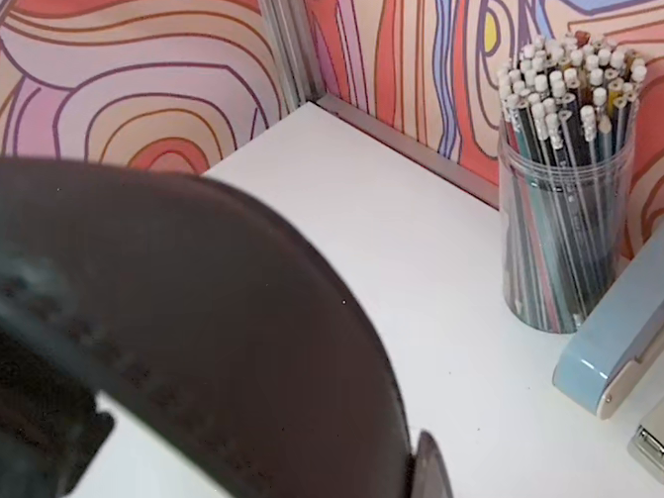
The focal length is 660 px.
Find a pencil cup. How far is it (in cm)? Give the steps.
Pixel: (565, 203)
Edges: (504, 233), (621, 235)
Size in the image = √((621 − 504)² + (235 − 233)²) = 117 px
Actual size ≈ 8.0 cm
Distance from the camera = focal length × actual size / size in the image = 660 × 8.0 / 117 = 45.1 cm
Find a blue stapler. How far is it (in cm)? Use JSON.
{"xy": [624, 335], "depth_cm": 43.3}
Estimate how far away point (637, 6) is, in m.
0.442
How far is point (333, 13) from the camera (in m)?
0.686
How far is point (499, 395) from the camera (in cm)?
47.1
